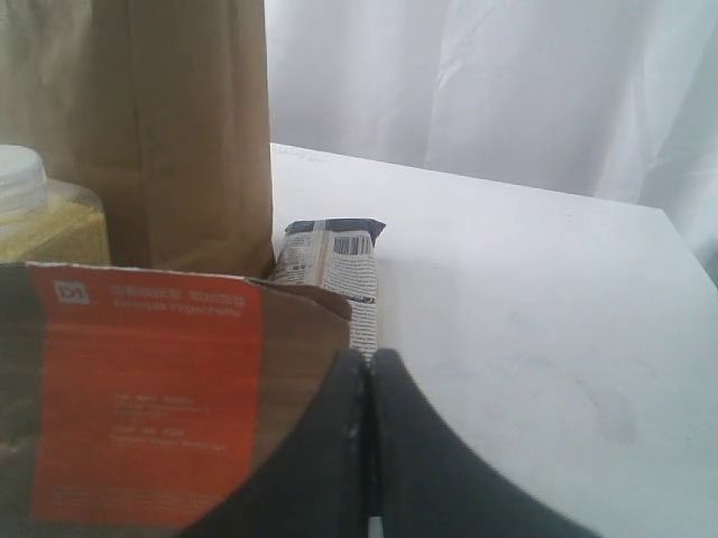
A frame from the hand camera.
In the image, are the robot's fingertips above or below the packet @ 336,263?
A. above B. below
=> B. below
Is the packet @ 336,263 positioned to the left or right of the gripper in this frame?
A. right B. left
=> B. left
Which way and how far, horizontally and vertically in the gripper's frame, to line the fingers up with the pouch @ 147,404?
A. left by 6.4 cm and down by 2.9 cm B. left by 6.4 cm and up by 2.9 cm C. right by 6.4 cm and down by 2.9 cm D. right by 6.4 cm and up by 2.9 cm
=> A. left by 6.4 cm and down by 2.9 cm
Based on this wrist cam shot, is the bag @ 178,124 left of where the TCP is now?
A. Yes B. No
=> A. Yes
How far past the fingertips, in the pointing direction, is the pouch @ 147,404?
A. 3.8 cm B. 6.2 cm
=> A. 3.8 cm
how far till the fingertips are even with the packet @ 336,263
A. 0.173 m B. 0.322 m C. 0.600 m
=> B. 0.322 m
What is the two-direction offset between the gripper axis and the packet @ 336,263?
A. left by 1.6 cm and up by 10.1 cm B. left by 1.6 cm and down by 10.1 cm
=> B. left by 1.6 cm and down by 10.1 cm
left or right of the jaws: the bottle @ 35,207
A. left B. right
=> A. left
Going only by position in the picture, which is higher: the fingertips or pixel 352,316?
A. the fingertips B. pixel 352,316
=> B. pixel 352,316
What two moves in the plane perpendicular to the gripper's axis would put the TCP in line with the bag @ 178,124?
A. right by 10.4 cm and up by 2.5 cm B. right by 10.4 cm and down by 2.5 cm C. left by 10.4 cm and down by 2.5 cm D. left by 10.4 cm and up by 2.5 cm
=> D. left by 10.4 cm and up by 2.5 cm
